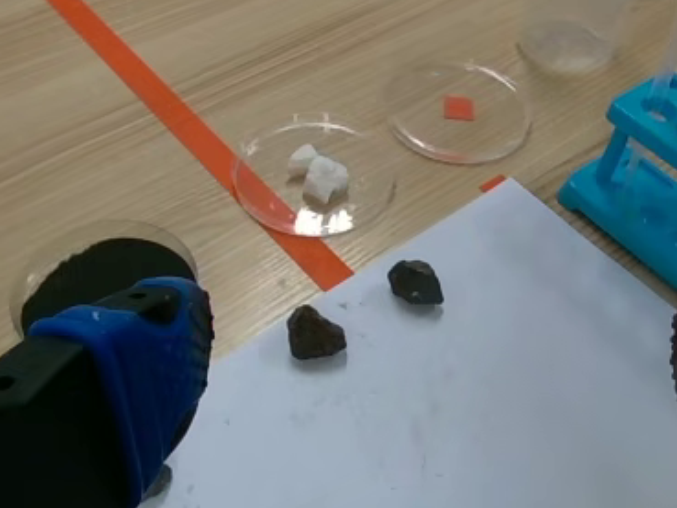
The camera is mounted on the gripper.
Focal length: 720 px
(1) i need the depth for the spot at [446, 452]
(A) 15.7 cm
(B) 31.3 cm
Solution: B
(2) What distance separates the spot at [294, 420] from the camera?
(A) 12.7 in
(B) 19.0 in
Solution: A
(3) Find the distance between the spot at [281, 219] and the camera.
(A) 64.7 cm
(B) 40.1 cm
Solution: B
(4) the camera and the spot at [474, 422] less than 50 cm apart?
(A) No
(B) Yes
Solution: B
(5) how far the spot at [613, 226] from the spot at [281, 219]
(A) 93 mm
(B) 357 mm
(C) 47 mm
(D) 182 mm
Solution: D
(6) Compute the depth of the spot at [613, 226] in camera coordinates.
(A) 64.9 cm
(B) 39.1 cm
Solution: B
